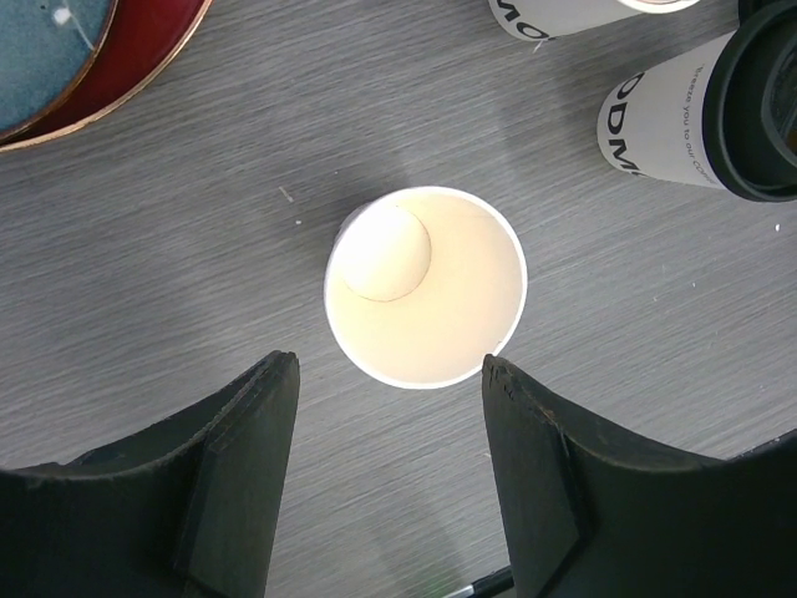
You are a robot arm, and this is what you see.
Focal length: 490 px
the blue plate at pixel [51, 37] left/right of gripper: left
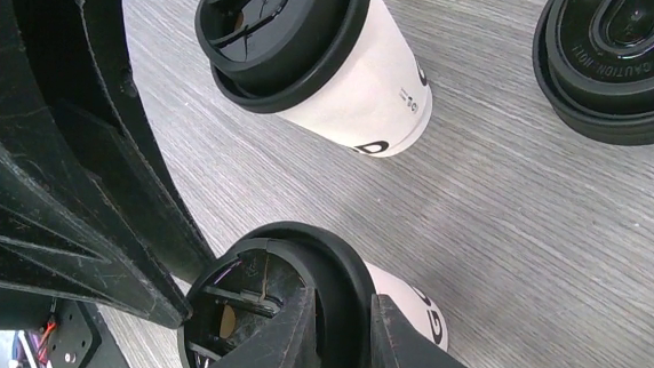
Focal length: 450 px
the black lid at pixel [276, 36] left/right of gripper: left
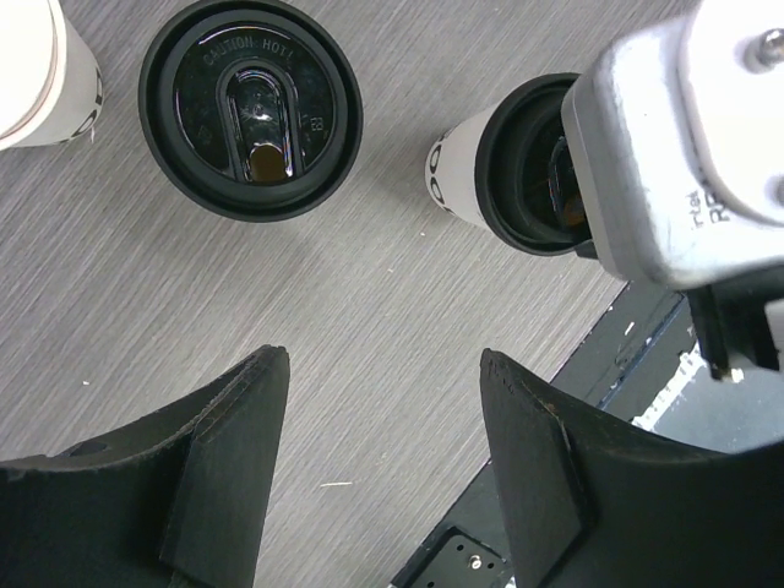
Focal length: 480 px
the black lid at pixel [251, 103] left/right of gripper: left
